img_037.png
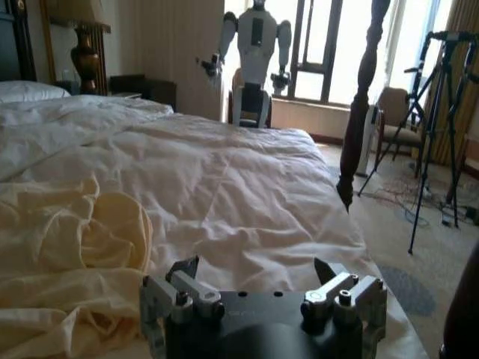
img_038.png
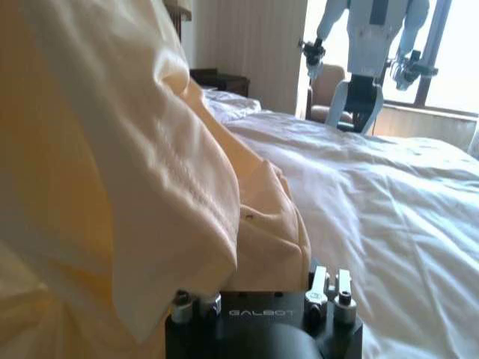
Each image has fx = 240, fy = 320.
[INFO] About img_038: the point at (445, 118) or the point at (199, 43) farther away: the point at (445, 118)
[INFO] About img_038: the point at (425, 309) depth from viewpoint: 0.3 metres
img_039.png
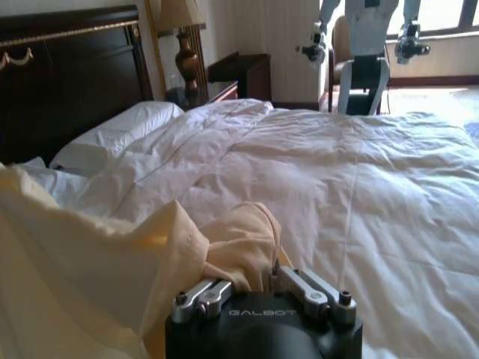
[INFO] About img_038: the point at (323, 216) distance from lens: 0.5 metres
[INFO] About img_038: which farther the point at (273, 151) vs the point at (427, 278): the point at (273, 151)
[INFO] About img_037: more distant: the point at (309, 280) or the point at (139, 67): the point at (139, 67)
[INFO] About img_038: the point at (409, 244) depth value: 0.4 metres
